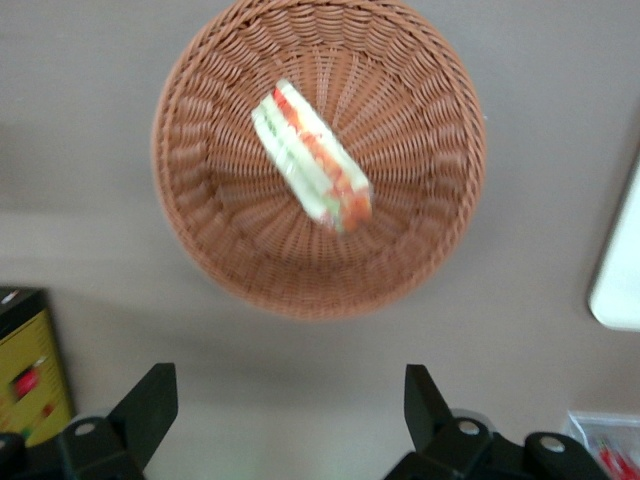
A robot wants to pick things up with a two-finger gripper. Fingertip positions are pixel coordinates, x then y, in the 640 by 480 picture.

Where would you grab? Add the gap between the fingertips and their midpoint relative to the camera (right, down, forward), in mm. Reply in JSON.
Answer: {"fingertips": [[294, 212], [360, 147]], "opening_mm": 72, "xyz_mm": [3, -50, 303]}

